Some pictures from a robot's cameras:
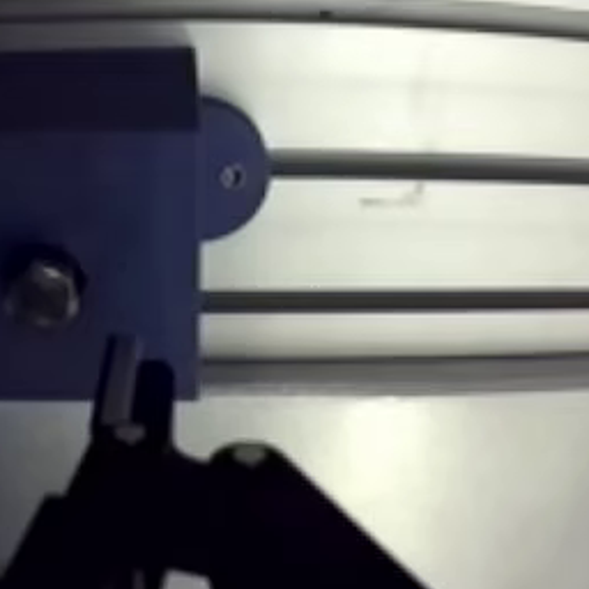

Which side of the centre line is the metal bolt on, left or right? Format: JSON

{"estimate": "left"}

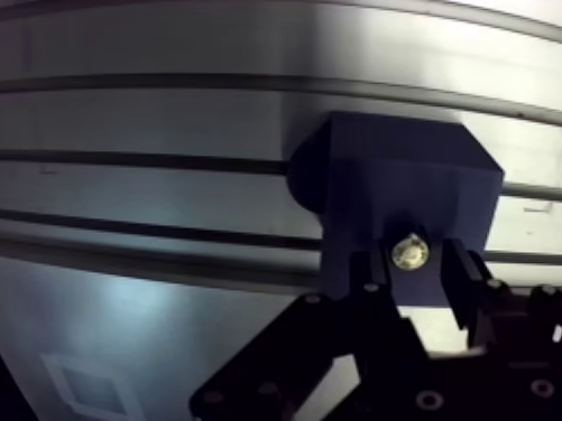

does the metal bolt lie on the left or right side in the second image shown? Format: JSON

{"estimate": "right"}

